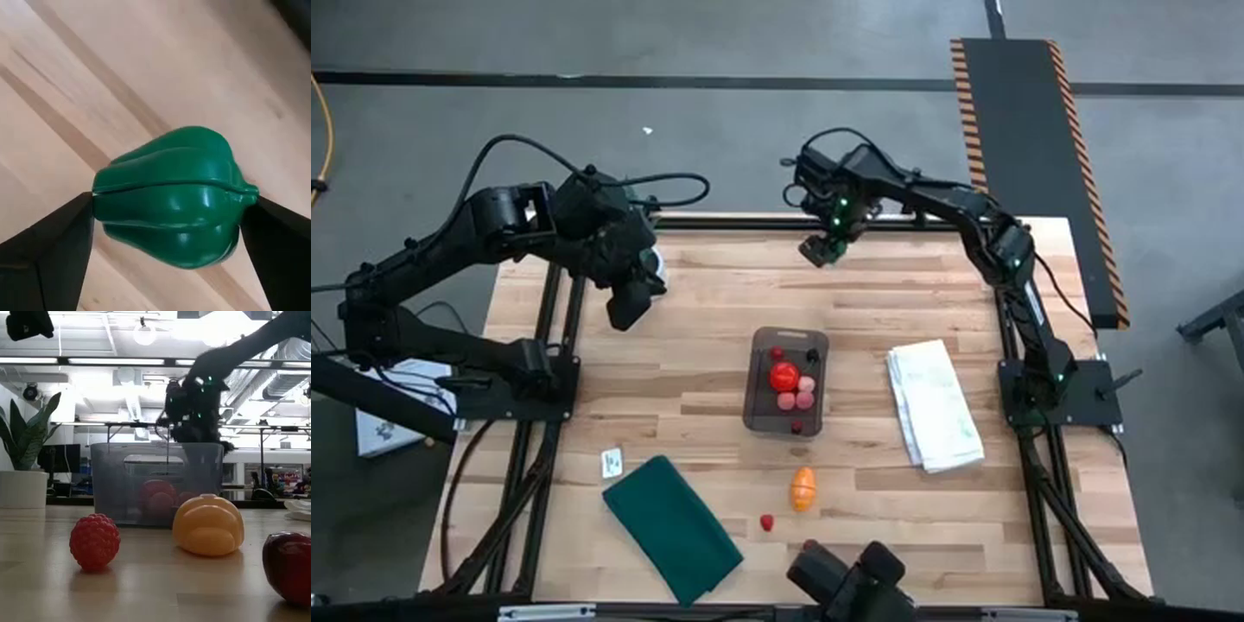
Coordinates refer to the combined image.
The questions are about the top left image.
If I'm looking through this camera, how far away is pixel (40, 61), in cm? roughly 16.3 cm
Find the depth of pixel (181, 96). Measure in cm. roughly 16.7 cm
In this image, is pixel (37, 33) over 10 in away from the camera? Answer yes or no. no
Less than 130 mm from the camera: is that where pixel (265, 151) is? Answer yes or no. no
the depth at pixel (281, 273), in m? roughly 0.079 m
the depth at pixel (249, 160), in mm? roughly 176 mm
